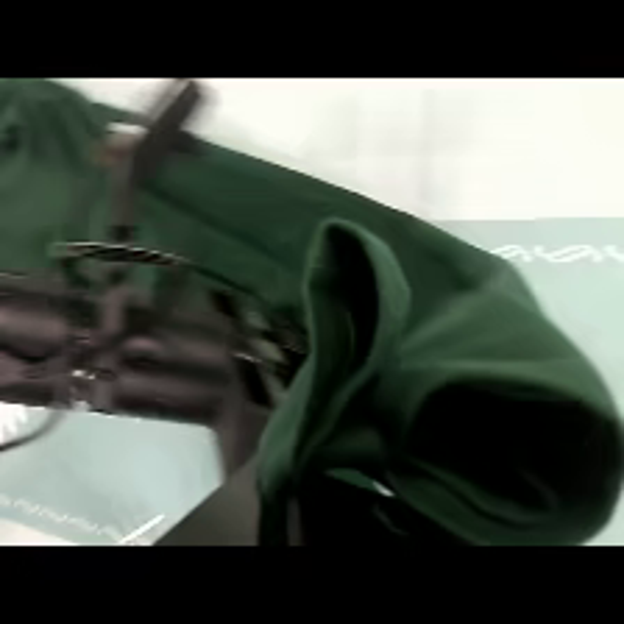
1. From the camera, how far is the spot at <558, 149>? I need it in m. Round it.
Around 0.34 meters.
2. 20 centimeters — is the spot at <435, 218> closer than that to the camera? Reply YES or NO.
NO.
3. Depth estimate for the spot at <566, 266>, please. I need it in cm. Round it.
It's about 34 centimeters away.
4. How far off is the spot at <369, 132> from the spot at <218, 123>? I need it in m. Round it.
Estimated: 0.12 meters.
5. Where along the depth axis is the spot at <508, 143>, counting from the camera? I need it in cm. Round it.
Maybe 35 centimeters.
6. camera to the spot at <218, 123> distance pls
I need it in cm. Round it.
About 45 centimeters from the camera.
